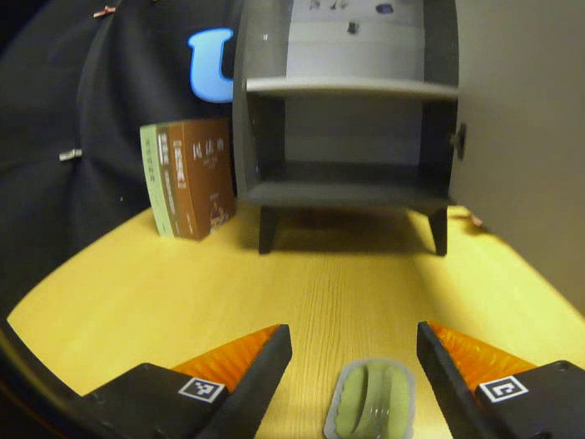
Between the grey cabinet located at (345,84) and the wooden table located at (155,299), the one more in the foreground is the grey cabinet.
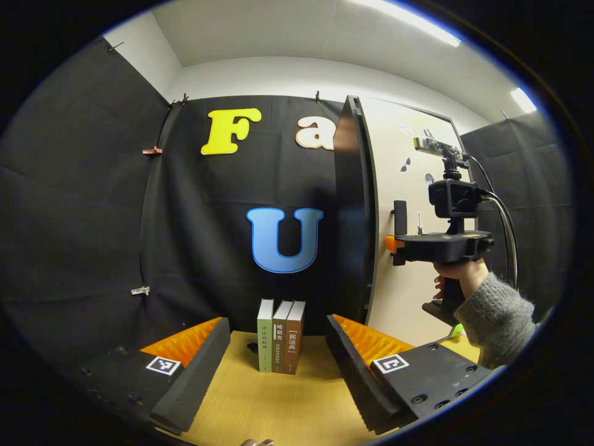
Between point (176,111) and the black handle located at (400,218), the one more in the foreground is the black handle located at (400,218).
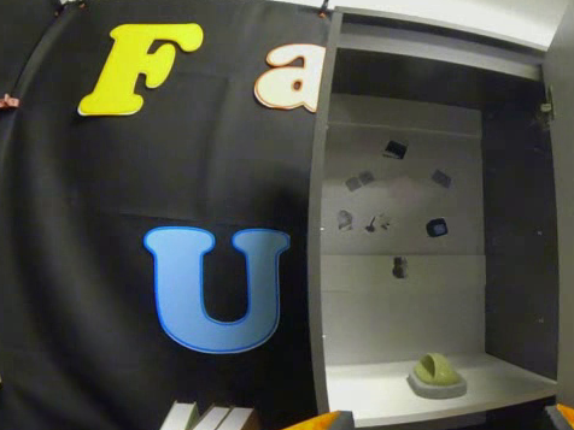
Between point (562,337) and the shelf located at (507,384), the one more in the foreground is point (562,337).
